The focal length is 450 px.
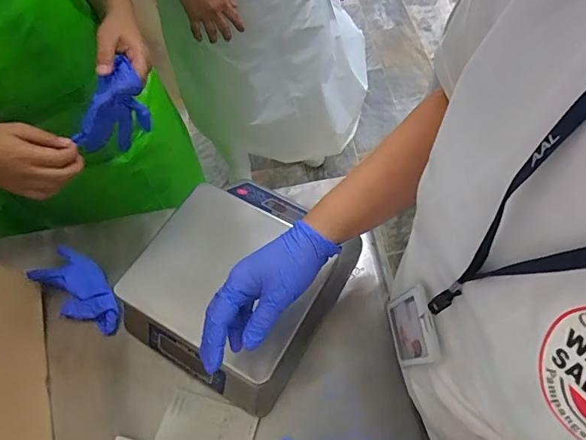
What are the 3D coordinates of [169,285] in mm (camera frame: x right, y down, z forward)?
(-153, 80, 571)

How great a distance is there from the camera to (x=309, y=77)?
43.48 inches

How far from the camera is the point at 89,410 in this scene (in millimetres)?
622

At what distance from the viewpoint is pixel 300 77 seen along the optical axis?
1.096 meters

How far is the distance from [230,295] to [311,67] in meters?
0.811

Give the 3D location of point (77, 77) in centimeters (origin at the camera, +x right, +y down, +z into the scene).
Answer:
(-29.7, -19.7, 63.3)

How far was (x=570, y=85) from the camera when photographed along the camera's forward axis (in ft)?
0.696

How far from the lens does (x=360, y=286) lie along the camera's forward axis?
2.136 ft

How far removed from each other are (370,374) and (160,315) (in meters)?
0.290

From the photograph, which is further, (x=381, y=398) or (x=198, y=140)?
(x=198, y=140)

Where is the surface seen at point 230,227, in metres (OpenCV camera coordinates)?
(-0.083, 0.009, 0.606)

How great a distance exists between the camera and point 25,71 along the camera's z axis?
0.586 metres

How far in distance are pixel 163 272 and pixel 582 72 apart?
19.47 inches

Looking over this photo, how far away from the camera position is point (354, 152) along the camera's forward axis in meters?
1.614

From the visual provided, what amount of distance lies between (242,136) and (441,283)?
0.917 metres

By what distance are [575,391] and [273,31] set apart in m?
0.901

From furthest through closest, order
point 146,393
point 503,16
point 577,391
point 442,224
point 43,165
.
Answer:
point 146,393 > point 43,165 > point 442,224 > point 503,16 > point 577,391

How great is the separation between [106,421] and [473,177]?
56.7 cm

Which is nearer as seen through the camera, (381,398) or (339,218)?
(339,218)

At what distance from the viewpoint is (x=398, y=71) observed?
1775mm

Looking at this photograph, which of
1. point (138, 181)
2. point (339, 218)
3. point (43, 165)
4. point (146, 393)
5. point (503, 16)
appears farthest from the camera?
point (138, 181)

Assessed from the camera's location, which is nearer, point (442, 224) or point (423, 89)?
point (442, 224)

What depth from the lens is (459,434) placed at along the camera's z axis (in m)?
0.407
